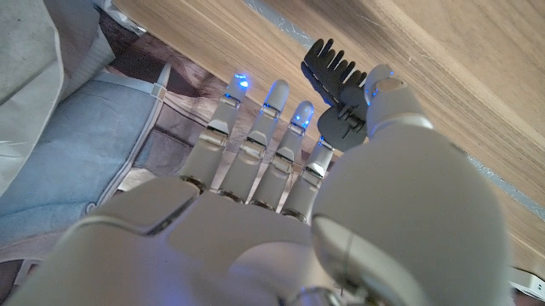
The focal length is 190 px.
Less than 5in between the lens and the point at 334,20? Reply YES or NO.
NO
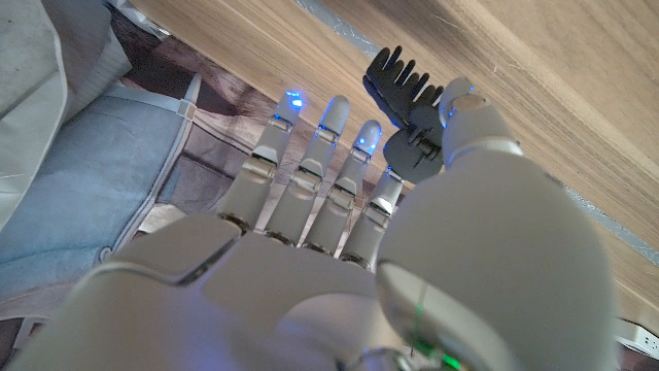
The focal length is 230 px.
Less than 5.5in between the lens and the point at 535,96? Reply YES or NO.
NO
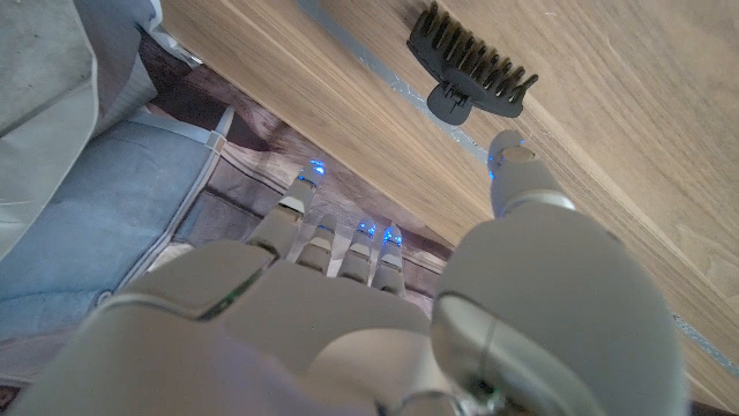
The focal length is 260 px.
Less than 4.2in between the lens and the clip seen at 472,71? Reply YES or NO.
NO
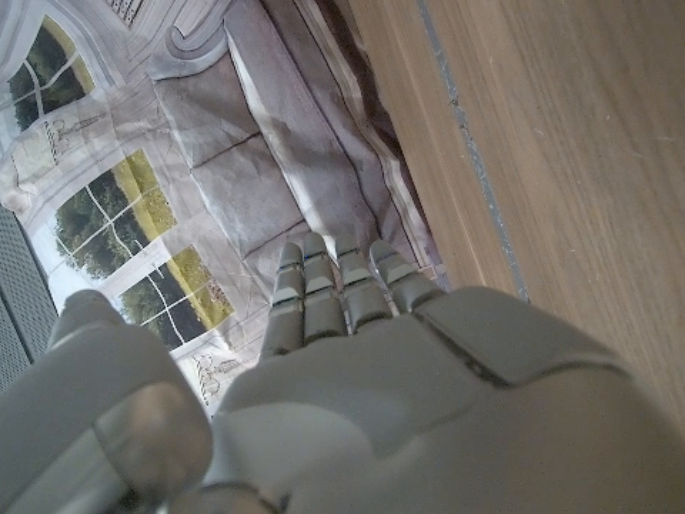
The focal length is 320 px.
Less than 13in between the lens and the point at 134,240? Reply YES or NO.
NO
